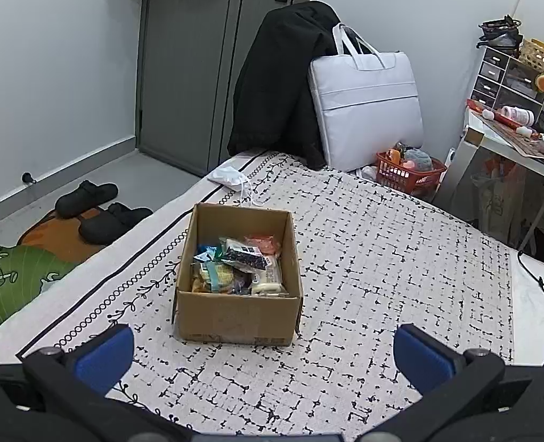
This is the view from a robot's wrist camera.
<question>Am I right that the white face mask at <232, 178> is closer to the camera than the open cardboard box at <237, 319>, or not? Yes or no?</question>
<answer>No.</answer>
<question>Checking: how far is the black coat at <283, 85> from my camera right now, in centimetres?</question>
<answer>88.4 centimetres.</answer>
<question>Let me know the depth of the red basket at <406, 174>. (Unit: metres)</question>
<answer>0.900 metres.</answer>
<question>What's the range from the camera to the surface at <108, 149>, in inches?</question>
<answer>67.3 inches.</answer>
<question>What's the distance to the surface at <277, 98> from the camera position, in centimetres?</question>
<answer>89.3 centimetres.</answer>
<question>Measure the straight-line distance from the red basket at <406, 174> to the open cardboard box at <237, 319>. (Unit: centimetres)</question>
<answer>60.4 centimetres.</answer>
